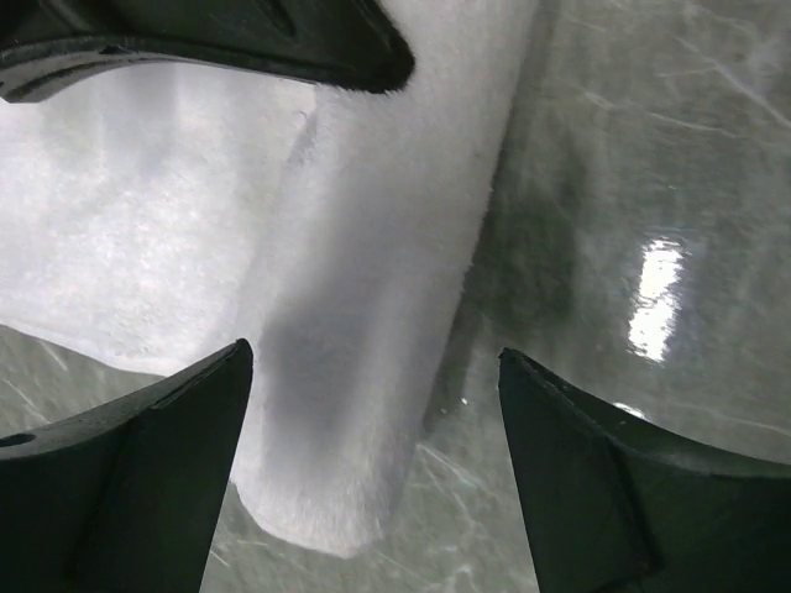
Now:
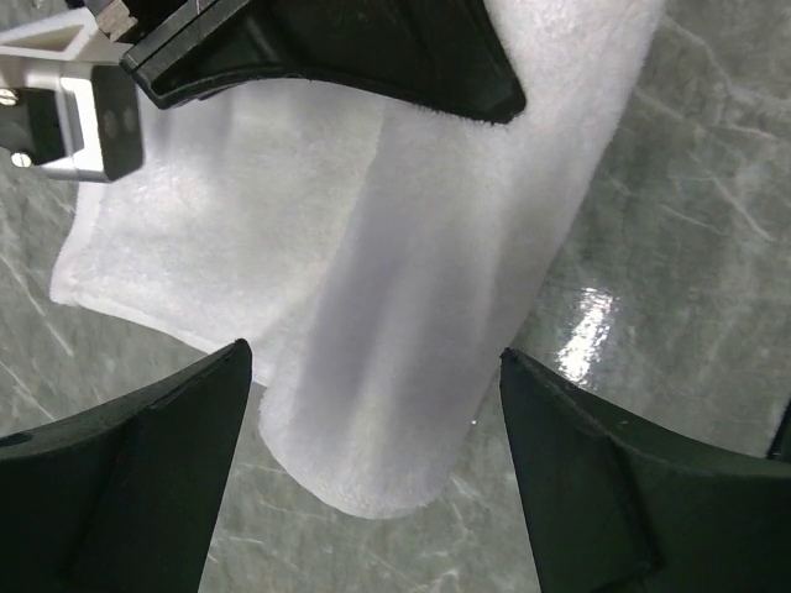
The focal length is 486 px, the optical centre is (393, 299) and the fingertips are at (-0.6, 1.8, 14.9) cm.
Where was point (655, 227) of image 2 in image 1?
[648, 143]
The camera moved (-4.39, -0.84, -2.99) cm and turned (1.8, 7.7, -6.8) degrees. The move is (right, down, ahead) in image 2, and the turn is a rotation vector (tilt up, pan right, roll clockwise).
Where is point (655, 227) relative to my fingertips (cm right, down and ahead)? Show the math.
Match in image 1: (648, 143)
Lens distortion: small
With the camera's turn undone = (648, 143) rotated by (-1.8, -7.7, 6.8) degrees = (582, 194)
Shift in x = 582 - 655 = -73 px
Pixels from centre = 582 - 393 = 189 px
Depth = (focal length * move right - pixels from centre * move ahead) / shift = (486 * (-4.39) - 189 * (-2.99)) / (-73) = (-2133.54 - (-565.11)) / (-73) = -1568.43 / (-73) = 21.5 cm
Right of the camera ≈ 11.8 cm
Down from the camera ≈ -3.2 cm
Offset = (right, down, depth) - fingertips = (11.8, -3.2, 21.5) - (-0.6, 1.8, 14.9) = (12.4, -5.0, 6.6) cm
Between the fingers? no
